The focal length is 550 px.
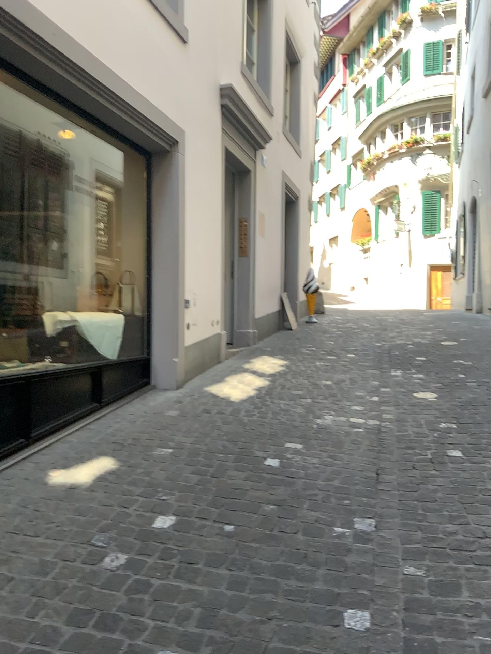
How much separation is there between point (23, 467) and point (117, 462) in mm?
511

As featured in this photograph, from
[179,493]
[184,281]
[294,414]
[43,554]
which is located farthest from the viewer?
[184,281]

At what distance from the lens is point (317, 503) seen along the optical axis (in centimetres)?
263

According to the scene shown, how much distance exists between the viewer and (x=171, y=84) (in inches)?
182

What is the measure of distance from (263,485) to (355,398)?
5.84ft

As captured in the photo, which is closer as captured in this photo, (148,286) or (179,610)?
(179,610)

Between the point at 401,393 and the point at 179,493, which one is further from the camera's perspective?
the point at 401,393

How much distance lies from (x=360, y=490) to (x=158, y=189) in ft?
10.6

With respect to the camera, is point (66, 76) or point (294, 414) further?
point (294, 414)

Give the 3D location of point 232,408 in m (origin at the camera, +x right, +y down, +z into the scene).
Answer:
(-0.10, 0.64, 4.14)

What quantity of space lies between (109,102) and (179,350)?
6.86 feet

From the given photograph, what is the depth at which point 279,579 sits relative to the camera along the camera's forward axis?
203cm

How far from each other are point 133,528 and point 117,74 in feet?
9.48

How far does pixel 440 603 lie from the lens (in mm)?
1892

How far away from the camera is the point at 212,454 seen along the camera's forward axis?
10.6 feet

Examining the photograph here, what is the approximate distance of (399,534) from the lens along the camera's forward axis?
2.35m

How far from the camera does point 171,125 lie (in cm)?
457

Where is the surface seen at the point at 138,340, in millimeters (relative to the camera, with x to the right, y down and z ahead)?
(-975, 132, 4902)

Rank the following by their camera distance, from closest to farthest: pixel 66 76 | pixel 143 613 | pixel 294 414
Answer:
pixel 143 613, pixel 66 76, pixel 294 414

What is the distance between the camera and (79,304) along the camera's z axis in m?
4.65

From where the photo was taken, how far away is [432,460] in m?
3.10

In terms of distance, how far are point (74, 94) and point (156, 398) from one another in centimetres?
228

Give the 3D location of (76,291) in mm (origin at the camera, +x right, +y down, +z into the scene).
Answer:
(-1451, -289, 4660)
